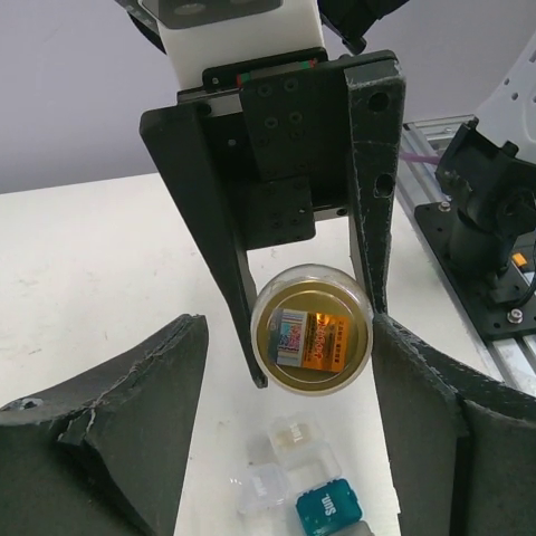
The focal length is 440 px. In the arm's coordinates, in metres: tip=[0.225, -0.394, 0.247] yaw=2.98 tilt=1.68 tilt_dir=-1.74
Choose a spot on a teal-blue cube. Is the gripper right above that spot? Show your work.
Teal-blue cube: pixel (328, 508)
Going straight down, the gripper lands at: (286, 325)
Offset right in the picture ≈ 0.010 m
Offset up in the picture ≈ 0.004 m
Picture right, in the arm's axes = (cos(yaw), sin(yaw)) = (cos(2.98), sin(2.98)) = (-0.987, 0.161)
Picture up, in the arm's axes = (-sin(yaw), cos(yaw)) = (-0.161, -0.987)
Move = offset right × picture right + offset up × picture up = 0.010 × (-0.987, 0.161) + 0.004 × (-0.161, -0.987) = (-0.011, -0.002) m
Goal = tip + move = (0.225, -0.394) + (-0.011, -0.002) = (0.214, -0.396) m
Length of the move = √((-0.011)² + (-0.002)²) = 0.011 m
Lined up (within 0.02 m)? 0.011 < 0.02, so yes
